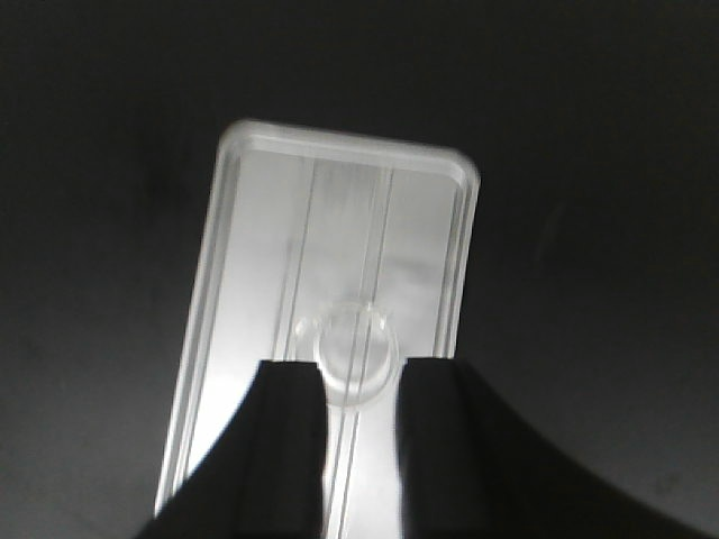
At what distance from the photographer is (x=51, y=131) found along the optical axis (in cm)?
33.0

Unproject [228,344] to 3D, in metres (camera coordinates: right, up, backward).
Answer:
(-0.072, -0.051, -0.305)

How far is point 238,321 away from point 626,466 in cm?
21.6

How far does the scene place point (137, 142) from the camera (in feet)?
1.072

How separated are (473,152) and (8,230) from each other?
271 mm

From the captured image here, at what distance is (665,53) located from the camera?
12.36 inches

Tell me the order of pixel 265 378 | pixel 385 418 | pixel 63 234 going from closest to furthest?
1. pixel 265 378
2. pixel 385 418
3. pixel 63 234

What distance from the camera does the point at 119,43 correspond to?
1.096ft

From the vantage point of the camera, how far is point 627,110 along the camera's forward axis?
0.312 metres

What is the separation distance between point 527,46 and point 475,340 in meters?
0.170

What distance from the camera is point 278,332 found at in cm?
30.3

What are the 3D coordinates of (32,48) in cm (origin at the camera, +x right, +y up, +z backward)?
(-19.8, 12.2, -33.7)

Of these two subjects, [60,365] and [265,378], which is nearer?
[265,378]

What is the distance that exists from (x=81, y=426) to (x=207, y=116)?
0.615 ft

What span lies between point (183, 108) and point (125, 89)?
38 mm

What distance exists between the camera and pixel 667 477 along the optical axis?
285 millimetres

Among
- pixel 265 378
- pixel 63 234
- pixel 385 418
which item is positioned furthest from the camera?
pixel 63 234

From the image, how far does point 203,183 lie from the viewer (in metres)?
0.321

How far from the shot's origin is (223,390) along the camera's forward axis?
30.2 cm

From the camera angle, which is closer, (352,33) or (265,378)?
(265,378)

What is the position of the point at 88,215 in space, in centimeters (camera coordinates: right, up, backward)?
(-15.7, 2.1, -32.2)

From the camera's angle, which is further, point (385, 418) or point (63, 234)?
point (63, 234)

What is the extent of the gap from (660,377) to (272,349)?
20.4 cm
